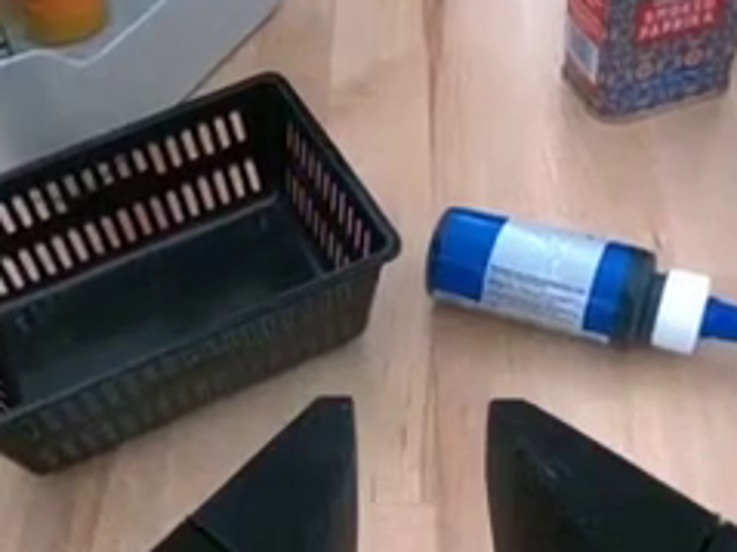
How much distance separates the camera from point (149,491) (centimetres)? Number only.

33.9

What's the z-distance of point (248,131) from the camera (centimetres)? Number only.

40.0

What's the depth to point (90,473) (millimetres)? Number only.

346

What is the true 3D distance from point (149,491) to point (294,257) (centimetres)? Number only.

11.2

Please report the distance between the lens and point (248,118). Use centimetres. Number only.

39.7

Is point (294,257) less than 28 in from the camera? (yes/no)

yes

